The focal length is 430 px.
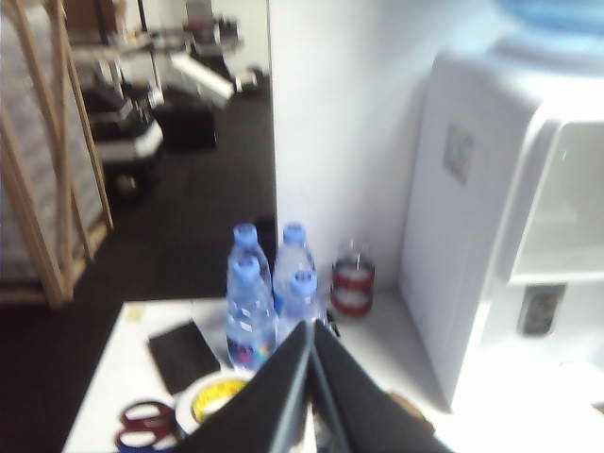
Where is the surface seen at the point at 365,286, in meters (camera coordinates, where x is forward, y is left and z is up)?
(0.635, -0.083, -0.087)

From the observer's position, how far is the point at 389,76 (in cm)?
53.4

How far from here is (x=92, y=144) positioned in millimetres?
2076

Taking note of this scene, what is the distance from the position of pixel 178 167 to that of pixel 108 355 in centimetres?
235.0

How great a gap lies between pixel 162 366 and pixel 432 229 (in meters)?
0.40

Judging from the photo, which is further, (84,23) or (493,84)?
(84,23)

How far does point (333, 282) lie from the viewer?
0.66 meters

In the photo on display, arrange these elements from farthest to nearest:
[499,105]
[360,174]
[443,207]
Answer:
[360,174]
[443,207]
[499,105]

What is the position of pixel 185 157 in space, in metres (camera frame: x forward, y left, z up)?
(2.945, 0.856, 0.484)

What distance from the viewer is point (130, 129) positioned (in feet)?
8.99

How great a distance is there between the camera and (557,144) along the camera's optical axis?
343 millimetres

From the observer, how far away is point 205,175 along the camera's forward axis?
273.9cm

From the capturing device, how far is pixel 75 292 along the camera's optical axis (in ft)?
5.94

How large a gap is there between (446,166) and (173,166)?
2.58 m

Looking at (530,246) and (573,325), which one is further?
(573,325)

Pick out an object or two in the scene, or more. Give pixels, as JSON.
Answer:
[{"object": "water bottles", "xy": [268, 293]}]

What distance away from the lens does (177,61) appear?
9.892 ft

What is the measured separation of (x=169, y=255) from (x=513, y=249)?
1865mm
